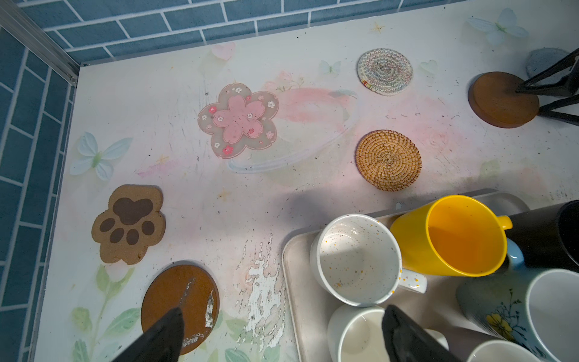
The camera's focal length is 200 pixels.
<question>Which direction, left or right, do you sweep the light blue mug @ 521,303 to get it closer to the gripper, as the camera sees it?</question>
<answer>left</answer>
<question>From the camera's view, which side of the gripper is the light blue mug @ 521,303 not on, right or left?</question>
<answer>left</answer>
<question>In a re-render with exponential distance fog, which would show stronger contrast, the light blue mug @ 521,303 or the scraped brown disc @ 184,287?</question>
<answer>the light blue mug</answer>
